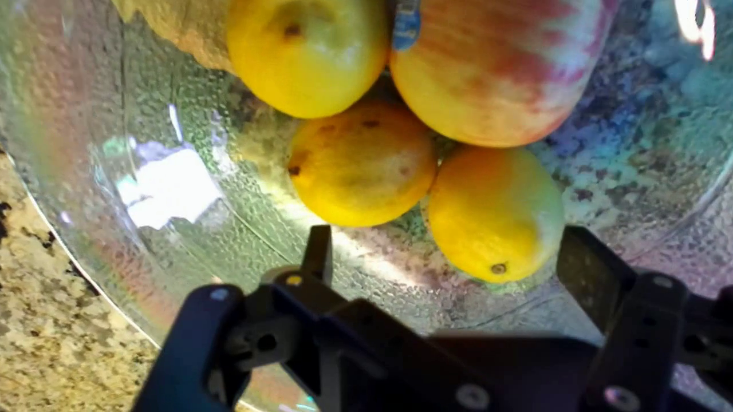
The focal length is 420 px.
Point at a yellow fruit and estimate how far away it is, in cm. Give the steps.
Position in the image: (495, 203)
Endpoints: (427, 211), (564, 217)
Size in the image = sqrt((564 - 427)**2 + (217 - 211)**2) = 137 px
True size ~ 5.6 cm
Depth = focal length * true size / size in the image = 420 * 5.6 / 137 = 17.2 cm
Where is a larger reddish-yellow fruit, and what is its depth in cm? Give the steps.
Position in the image: (492, 70)
Endpoints: (391, 73), (590, 73)
Size in the image = 590 - 391 = 199 px
True size ~ 6.4 cm
Depth = focal length * true size / size in the image = 420 * 6.4 / 199 = 13.5 cm
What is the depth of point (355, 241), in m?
0.26
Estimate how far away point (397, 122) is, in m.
0.17
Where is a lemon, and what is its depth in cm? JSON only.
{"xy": [309, 44], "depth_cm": 13.4}
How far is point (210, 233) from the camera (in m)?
0.20
